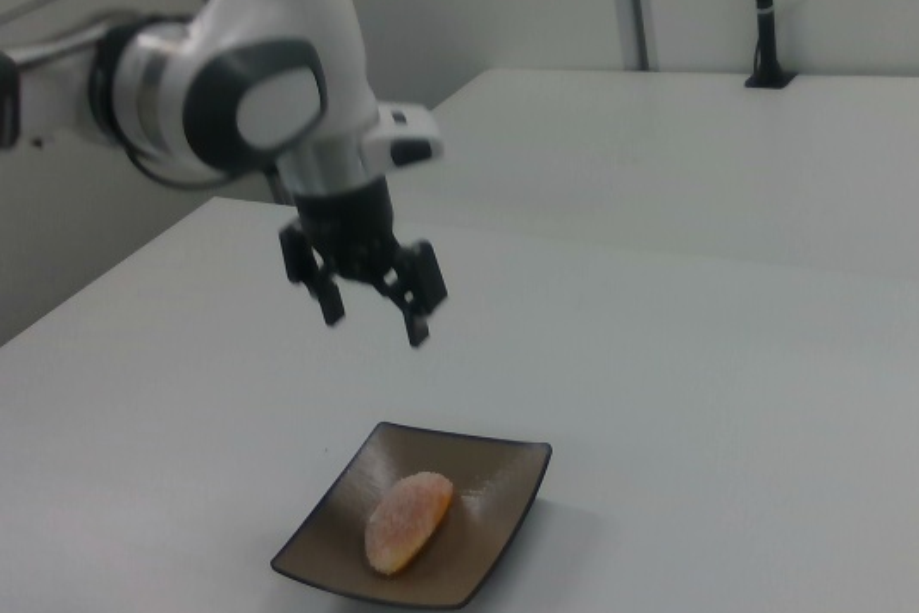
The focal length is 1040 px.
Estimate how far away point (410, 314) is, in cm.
87.9
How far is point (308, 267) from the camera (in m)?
0.932
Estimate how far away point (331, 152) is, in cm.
77.7
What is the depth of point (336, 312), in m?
0.947
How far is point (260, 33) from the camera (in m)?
0.693
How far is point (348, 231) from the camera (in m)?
0.827
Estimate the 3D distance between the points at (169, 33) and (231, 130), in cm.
8.7
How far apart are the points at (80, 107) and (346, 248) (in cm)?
22.0
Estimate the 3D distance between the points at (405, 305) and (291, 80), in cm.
24.0
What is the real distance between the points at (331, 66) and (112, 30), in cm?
14.8
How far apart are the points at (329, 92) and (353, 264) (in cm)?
16.4
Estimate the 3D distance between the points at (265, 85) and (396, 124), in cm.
14.3
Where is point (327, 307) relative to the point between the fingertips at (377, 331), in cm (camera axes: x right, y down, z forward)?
-4.4, -2.2, -0.1
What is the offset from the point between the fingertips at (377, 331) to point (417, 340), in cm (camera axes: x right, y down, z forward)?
4.0, 0.6, -3.2
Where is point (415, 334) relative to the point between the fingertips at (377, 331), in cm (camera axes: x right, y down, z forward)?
3.9, 0.2, -3.6
